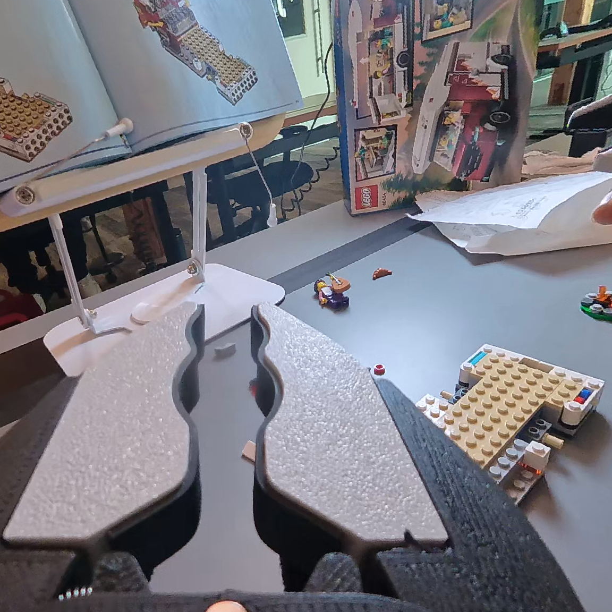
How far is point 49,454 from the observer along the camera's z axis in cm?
6.7

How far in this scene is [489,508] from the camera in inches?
2.86

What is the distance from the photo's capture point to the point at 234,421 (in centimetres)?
28.5

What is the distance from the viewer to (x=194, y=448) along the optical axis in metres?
0.074

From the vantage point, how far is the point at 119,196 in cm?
152.4

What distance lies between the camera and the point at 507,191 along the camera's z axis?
53.9cm

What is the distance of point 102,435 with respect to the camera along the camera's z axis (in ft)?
0.237

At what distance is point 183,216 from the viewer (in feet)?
8.757

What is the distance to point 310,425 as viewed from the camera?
0.273 feet
